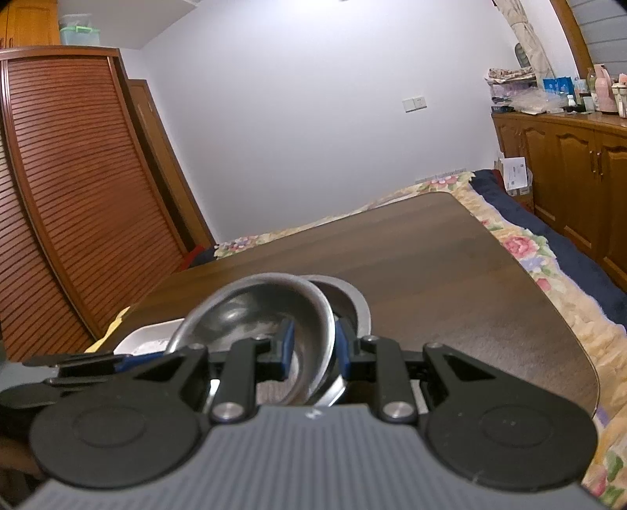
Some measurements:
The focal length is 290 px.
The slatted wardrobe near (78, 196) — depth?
Approximately 0.834 meters.
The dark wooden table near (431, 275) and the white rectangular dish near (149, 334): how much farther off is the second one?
I'd say 0.061 meters.
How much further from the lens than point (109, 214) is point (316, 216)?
Around 1.334 meters, I think.
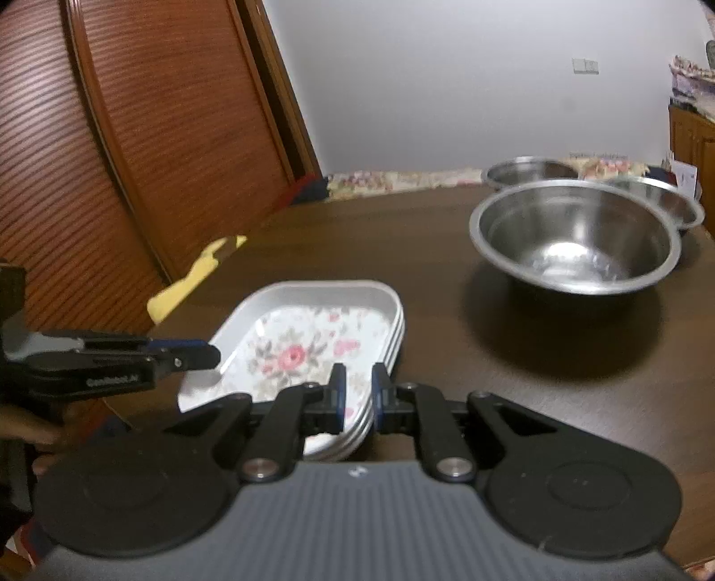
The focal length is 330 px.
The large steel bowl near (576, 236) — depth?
Approximately 0.256 meters.
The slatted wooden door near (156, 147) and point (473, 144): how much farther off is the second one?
I'd say 1.109 meters.
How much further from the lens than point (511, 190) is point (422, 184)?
Around 1.033 meters, I think.
